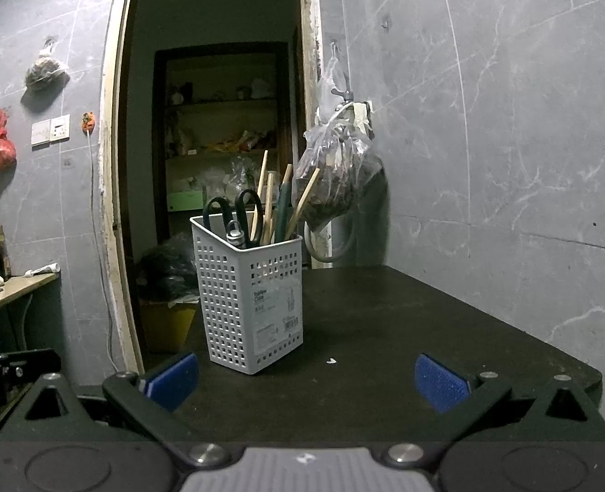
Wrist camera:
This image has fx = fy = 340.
<question>Please identify which of the spot at column 177, row 73 and the spot at column 533, row 218 is nearest the camera.</question>
<answer>the spot at column 533, row 218</answer>
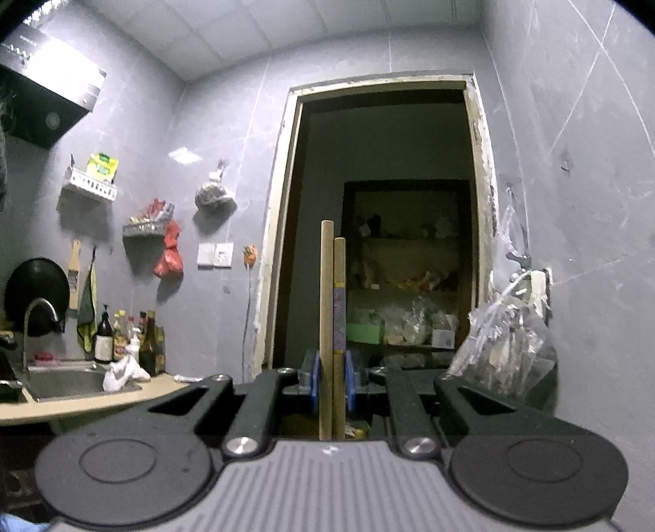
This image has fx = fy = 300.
<question>Please identify which of the spot at column 498, row 198 and the spot at column 393, row 118 is nearest the camera.</question>
<answer>the spot at column 498, row 198</answer>
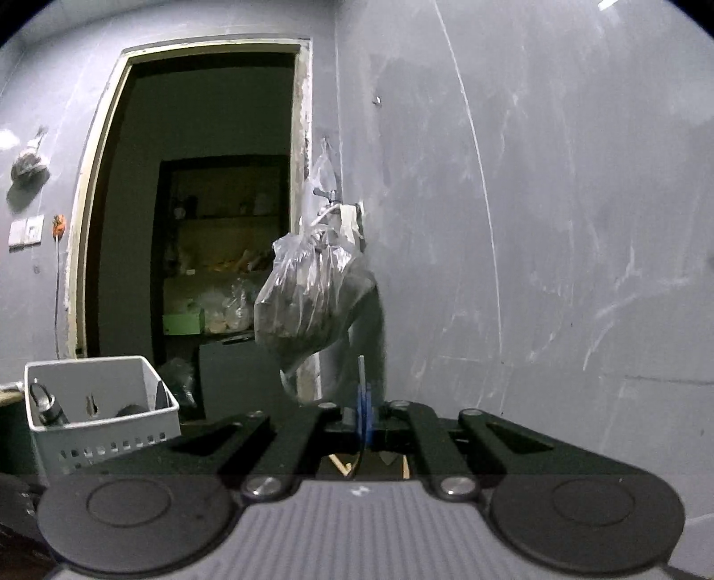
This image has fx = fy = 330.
<question>Please identify which of the spot at column 234, row 78 and the spot at column 330, row 142 is nearest the camera.</question>
<answer>the spot at column 330, row 142</answer>
